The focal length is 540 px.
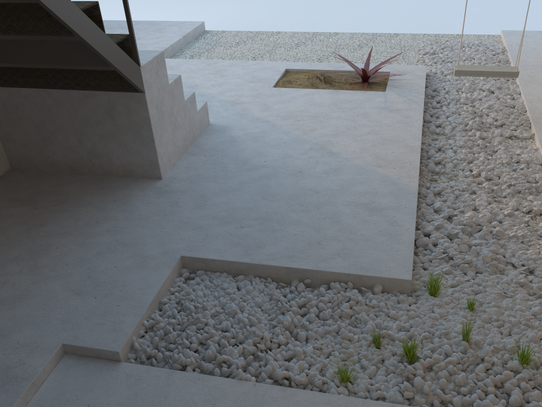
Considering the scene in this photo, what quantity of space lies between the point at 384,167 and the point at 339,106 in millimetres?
1146

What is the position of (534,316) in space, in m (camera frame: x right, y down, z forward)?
(1.22, 0.52, 2.45)

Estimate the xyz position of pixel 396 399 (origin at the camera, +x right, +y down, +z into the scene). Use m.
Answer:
(0.50, 0.77, 2.08)

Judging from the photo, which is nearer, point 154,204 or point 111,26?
point 154,204

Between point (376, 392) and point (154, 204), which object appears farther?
point (154, 204)

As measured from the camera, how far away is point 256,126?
4.30m

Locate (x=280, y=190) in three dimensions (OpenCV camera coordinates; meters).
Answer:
(0.06, -0.08, 3.41)

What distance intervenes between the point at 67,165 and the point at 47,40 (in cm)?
98

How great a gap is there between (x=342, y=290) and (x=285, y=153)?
145cm

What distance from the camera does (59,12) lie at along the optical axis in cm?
252

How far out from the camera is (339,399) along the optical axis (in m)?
2.07

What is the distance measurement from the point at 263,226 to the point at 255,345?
2.79ft

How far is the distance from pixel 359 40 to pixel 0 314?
5335mm

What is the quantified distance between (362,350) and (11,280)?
5.88 feet

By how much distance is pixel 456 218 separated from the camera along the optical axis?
3169 millimetres

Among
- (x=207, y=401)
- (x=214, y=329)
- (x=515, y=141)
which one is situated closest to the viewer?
(x=207, y=401)

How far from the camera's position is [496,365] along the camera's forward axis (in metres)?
2.15

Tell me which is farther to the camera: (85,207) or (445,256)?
(85,207)

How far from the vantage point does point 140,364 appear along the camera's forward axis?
237cm

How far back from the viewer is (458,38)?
6520 mm

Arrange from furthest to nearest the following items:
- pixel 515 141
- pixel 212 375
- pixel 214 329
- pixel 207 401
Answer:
pixel 515 141
pixel 214 329
pixel 212 375
pixel 207 401

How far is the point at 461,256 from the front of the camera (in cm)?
280

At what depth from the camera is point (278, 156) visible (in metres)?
3.82
